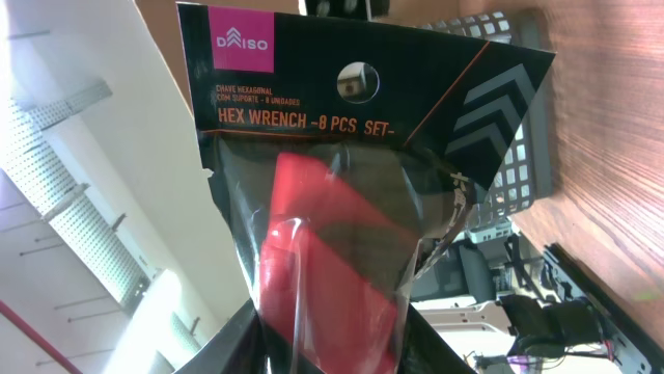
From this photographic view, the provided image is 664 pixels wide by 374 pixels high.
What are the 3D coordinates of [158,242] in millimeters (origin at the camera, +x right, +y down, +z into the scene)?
(-1434, 473, 2820)

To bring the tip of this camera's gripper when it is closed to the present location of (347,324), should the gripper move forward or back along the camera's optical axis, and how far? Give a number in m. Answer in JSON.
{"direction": "back", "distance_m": 0.020}

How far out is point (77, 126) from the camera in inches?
92.52

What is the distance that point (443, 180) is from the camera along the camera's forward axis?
0.096 metres

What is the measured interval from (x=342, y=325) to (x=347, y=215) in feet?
0.083

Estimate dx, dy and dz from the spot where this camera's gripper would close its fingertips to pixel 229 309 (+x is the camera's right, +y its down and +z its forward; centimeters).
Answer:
(-93.1, 112.2, 307.1)

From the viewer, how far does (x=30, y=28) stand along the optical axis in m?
2.175

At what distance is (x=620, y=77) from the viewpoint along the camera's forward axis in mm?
389

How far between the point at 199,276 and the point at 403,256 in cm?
324.9

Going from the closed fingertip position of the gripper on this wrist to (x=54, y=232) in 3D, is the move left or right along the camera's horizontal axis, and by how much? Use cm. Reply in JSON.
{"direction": "left", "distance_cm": 141.0}

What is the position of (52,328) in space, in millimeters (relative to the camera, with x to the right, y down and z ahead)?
(-1890, 974, 2280)

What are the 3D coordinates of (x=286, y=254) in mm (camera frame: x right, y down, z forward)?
(-10, 16, 78)

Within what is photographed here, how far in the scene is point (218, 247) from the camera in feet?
9.529

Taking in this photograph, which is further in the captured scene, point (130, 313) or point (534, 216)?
point (130, 313)

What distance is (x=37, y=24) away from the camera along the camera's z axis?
2.168 metres

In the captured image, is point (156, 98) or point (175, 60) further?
point (156, 98)

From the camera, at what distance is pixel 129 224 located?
2.497 metres

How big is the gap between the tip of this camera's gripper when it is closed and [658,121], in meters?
0.450

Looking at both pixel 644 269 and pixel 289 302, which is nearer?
pixel 289 302

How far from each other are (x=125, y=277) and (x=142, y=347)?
477 millimetres

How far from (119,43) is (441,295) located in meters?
3.132

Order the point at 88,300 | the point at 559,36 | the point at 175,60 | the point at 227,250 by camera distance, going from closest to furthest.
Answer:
the point at 559,36 → the point at 175,60 → the point at 88,300 → the point at 227,250

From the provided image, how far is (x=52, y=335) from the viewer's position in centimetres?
226.0

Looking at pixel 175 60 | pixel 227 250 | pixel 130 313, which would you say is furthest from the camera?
pixel 227 250

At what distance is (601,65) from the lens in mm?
415

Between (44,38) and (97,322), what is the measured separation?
77.11 inches

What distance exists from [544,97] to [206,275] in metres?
3.007
